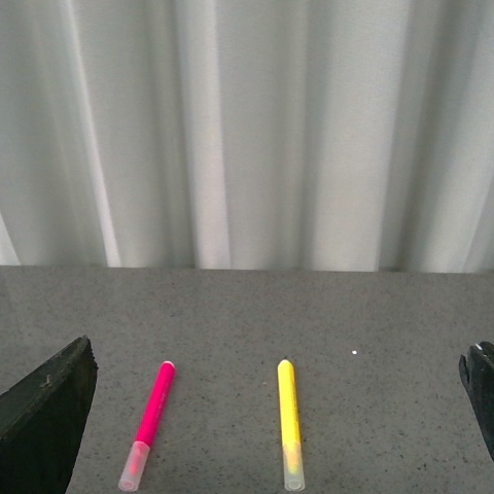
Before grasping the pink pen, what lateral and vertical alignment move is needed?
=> Roughly 9.2 centimeters left and 26.5 centimeters down.
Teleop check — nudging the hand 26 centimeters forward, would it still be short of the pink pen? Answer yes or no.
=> no
